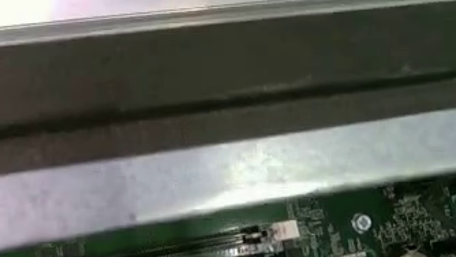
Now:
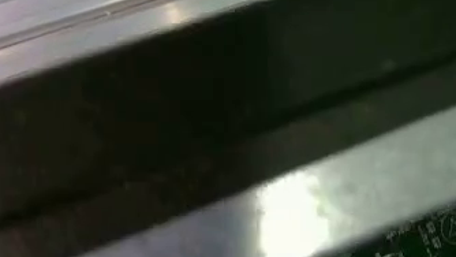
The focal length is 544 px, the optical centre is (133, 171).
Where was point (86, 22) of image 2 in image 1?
hidden
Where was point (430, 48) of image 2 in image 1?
[434, 64]
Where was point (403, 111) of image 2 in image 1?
[411, 102]
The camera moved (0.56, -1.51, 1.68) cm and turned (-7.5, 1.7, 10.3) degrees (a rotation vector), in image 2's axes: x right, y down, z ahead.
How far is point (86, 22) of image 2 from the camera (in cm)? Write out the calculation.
Same point in image 1: hidden, so can't triangulate
Estimated depth ≈ 21.3 cm
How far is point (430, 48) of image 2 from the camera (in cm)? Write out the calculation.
Same point in image 1: (434, 64)
Lens distortion: small
Without the rotation = (434, 64) rotated by (7.5, -1.7, -10.3) degrees = (394, -63)
Parallax in y = -63 − 48 = -111 px
Pixels from centre = -63 − 171 = -234 px
Depth = (focal length × move down − pixels from centre × move ahead) / parallax = (544 × (-1.51) − (-234) × 1.68) / (-111) = (-821.44 − (-393.12)) / (-111) = -428.32 / (-111) = 3.9 cm
